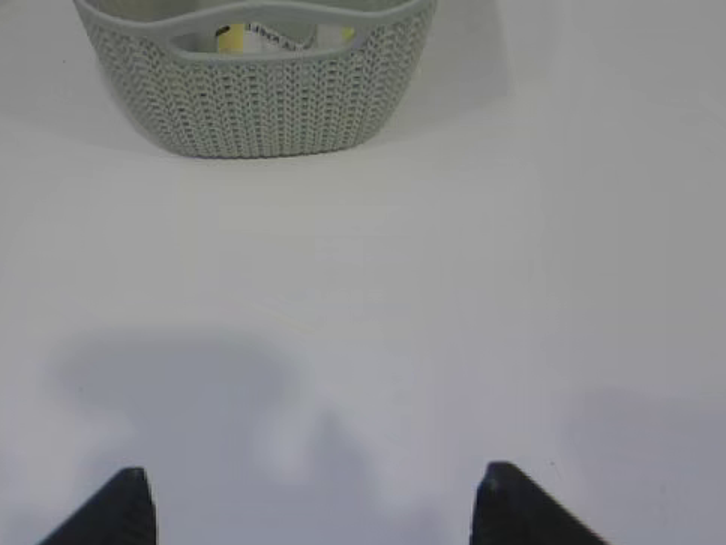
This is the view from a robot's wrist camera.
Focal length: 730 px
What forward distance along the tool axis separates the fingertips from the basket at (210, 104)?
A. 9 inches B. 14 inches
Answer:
A
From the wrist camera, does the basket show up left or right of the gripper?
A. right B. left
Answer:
B
